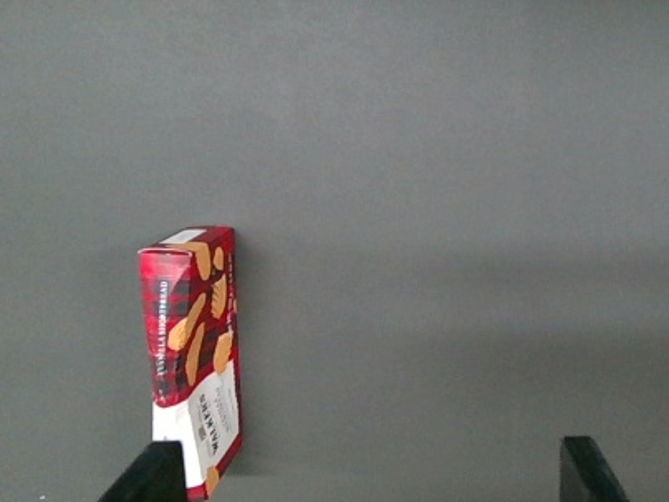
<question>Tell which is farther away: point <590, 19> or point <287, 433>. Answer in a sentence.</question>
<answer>I'd go with point <287, 433>.</answer>
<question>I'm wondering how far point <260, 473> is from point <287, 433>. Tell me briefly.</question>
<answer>Somewhere around 4.5 cm.</answer>
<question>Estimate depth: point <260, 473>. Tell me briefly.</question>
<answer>59.3 cm or so.</answer>
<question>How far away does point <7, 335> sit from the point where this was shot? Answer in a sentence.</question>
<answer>Its depth is about 58.9 cm.</answer>
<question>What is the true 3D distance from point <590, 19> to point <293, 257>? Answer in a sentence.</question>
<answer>I get 31.3 cm.</answer>
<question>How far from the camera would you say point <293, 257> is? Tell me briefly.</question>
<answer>Looks like 55.3 cm.</answer>
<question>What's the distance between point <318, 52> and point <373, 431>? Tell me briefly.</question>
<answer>Around 32.9 cm.</answer>
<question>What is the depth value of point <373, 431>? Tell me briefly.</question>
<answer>Maybe 57.5 cm.</answer>
